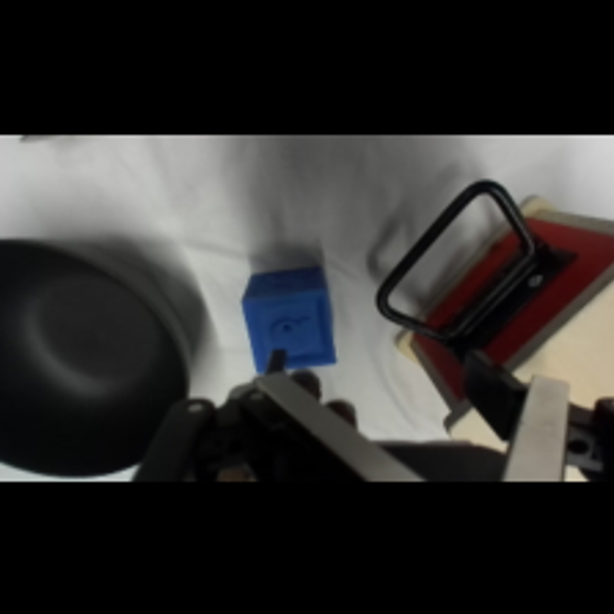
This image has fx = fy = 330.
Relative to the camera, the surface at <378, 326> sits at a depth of 26.9 centimeters.
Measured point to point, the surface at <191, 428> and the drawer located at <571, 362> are 18.4 centimeters apart.
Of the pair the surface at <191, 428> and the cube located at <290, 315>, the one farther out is the cube located at <290, 315>.
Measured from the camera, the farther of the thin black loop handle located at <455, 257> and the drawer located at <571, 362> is the thin black loop handle.
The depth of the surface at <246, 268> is 25.0 centimeters.
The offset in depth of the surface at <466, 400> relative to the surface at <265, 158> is -4.0 centimeters.
